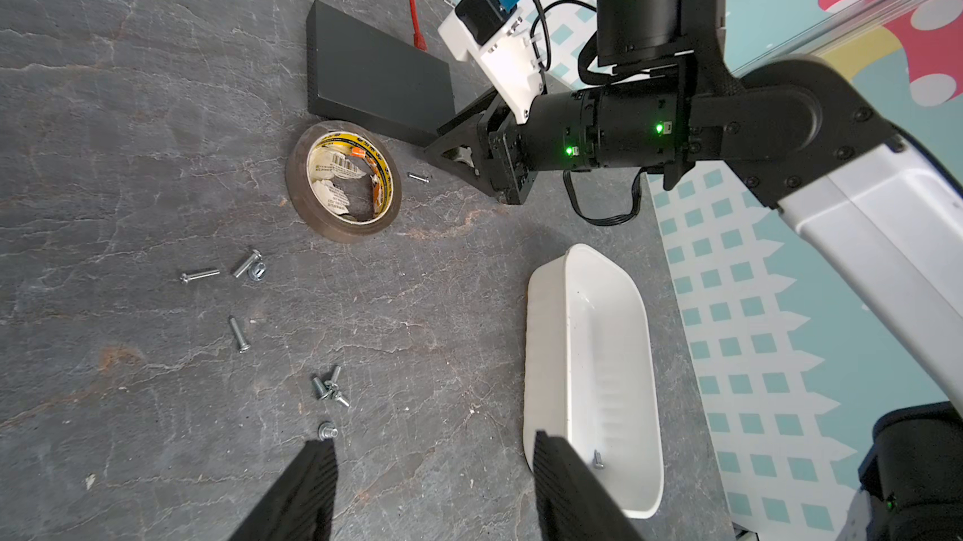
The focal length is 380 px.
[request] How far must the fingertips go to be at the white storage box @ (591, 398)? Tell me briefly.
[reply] The white storage box @ (591, 398) is 427 millimetres away.
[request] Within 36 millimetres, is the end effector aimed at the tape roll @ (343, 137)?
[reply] No.
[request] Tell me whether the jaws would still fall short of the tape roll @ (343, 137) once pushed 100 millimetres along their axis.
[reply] Yes.
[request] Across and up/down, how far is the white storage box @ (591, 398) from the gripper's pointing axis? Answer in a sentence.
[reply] It's 197 millimetres to the right and 268 millimetres down in the gripper's frame.
